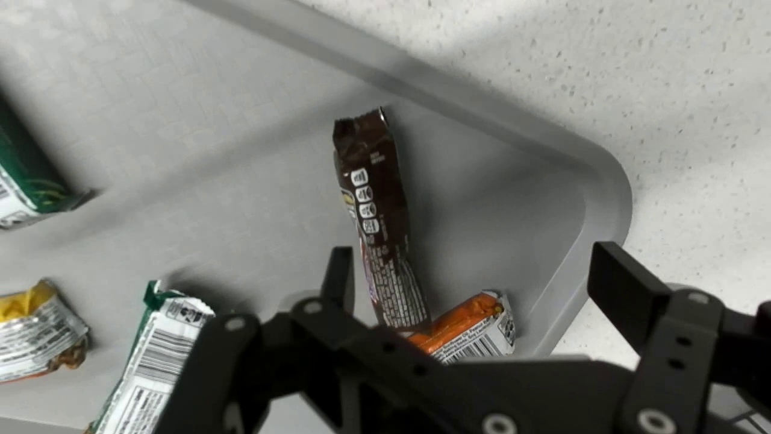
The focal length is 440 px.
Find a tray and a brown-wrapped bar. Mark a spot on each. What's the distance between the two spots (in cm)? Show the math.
Tray: at (183, 101), depth: about 21.0 cm
Brown-wrapped bar: at (365, 145), depth: about 21.6 cm
Gap across the image: about 8.9 cm
Depth gap = 21.6 - 21.0 = 0.6 cm
Total distance = sqrt(gap across the image^2 + depth gap^2) = sqrt(8.9^2 + 0.6^2) = 8.9 cm
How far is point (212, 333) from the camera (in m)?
0.101
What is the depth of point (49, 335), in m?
0.230
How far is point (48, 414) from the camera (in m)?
0.271
